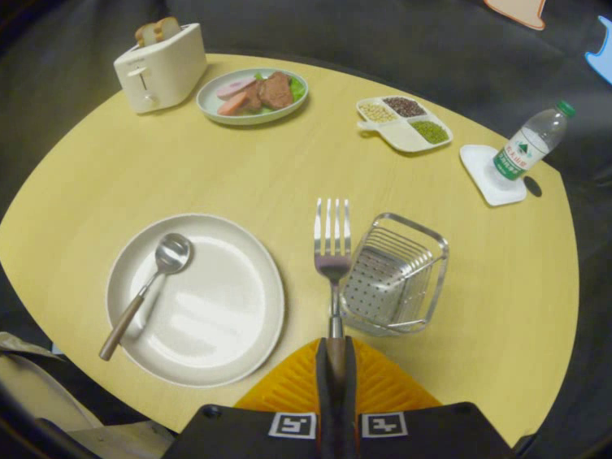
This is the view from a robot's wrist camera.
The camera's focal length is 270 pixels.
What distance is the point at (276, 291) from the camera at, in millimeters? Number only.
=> 271
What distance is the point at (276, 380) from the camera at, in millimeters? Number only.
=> 93
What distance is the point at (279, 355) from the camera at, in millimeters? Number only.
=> 255
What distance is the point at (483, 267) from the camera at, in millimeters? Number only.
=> 312
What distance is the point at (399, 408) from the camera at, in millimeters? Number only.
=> 68
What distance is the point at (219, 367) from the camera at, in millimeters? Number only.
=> 237
